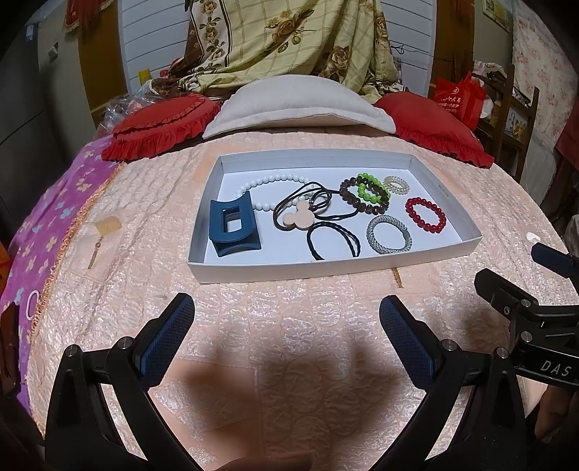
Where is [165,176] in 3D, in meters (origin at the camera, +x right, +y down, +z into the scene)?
(-0.218, -0.110, 0.350)

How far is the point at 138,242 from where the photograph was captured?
239 mm

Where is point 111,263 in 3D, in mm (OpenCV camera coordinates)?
(-221, 33, 216)

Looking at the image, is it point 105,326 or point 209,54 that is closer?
point 105,326

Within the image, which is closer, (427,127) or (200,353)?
(200,353)

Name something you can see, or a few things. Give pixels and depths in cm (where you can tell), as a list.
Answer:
- blue clip [233, 228]
- white tray [326, 270]: 19.9 cm

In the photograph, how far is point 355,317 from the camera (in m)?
0.179

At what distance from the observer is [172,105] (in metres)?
0.440

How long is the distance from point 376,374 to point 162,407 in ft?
0.575

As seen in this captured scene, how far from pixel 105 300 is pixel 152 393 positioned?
0.397 ft

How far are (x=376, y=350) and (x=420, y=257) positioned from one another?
10.7 centimetres

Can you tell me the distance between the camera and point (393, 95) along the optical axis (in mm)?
535

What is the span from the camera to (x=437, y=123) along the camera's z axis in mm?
433

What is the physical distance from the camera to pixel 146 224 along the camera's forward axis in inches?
10.18

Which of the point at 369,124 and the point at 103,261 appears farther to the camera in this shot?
the point at 369,124

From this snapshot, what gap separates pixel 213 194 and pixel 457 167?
0.513 meters

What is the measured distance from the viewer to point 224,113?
0.427m

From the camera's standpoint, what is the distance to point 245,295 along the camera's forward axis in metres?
0.196
